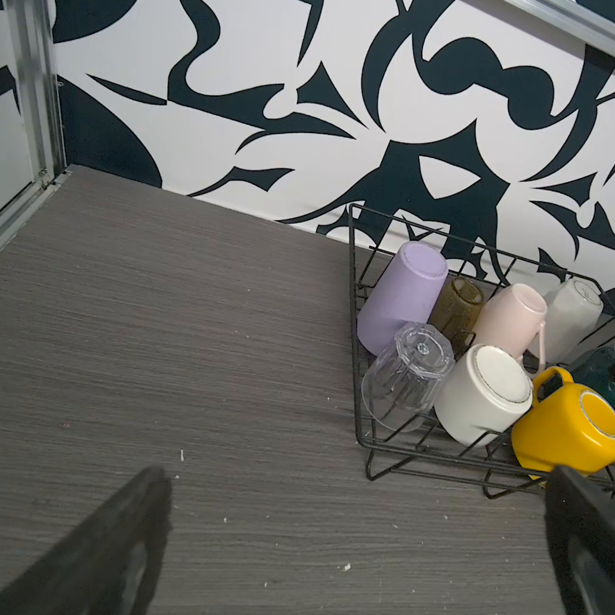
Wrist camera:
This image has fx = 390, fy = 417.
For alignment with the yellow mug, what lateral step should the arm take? 249mm right
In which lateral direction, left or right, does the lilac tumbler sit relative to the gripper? right
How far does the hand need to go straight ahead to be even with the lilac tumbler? 318mm
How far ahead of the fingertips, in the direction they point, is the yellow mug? 248mm
